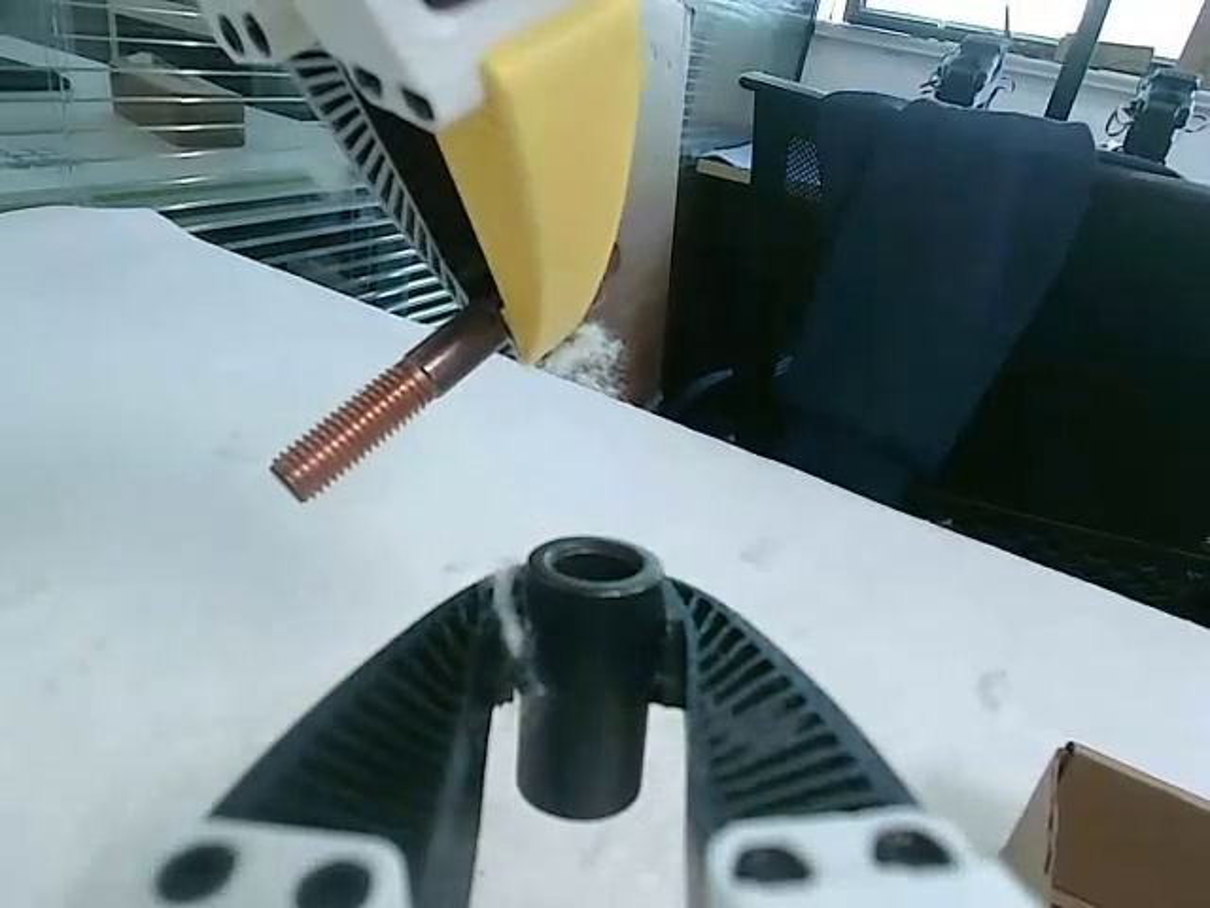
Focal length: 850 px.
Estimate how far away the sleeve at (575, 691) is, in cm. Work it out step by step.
True span ≈ 4.0 cm
Edge pixels: (563, 817), (590, 536)
Span in the image = √((590 - 563)² + (817 - 536)²) = 282 px
Depth = focal length · true span / span in the image = 850 · 4.0 / 282 = 12.1 cm
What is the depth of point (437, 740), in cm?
9.4
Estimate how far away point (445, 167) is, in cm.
13.4
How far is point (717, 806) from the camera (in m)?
0.083
